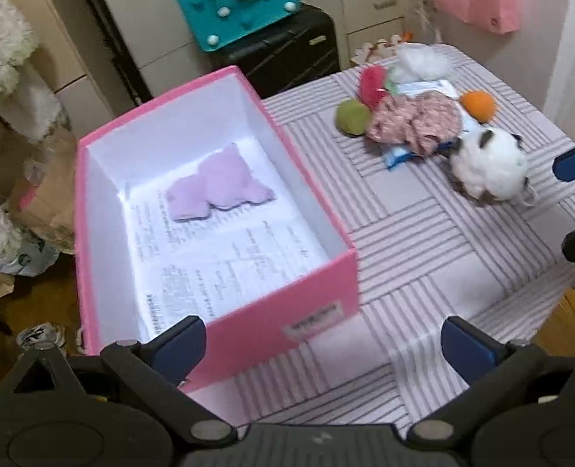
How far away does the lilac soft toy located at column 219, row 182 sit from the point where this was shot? It's 40.5 cm away.
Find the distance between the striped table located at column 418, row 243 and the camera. Looks like 35.3 cm.
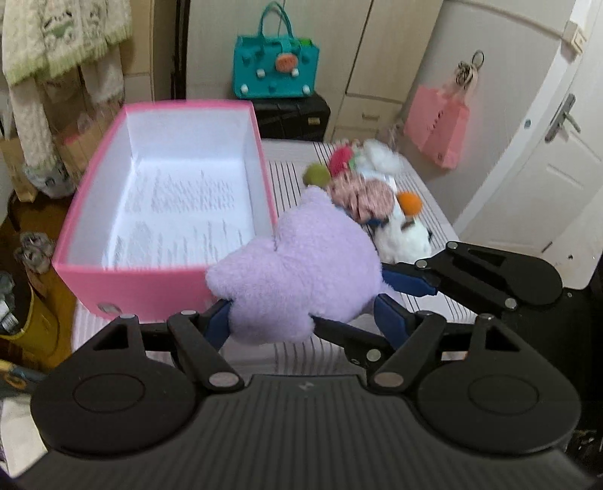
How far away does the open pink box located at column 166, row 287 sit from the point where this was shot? It's 20.8 cm away.
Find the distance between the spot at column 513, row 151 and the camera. Looks like 74.1 cm.
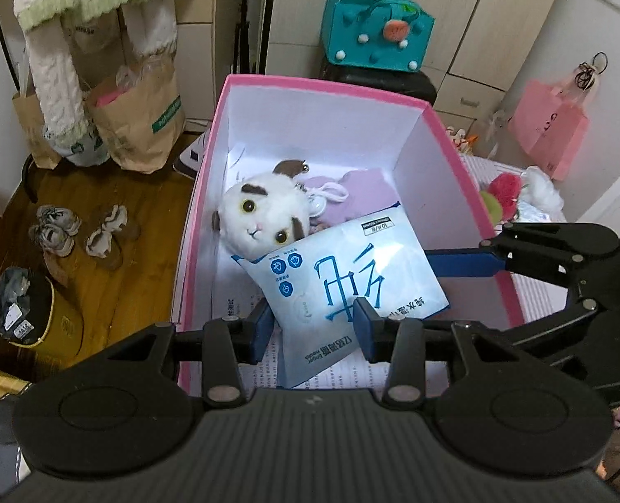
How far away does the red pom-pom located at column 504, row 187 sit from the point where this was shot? It's 33.9 cm away.
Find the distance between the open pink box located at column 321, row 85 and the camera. Looks like 25.6 cm.
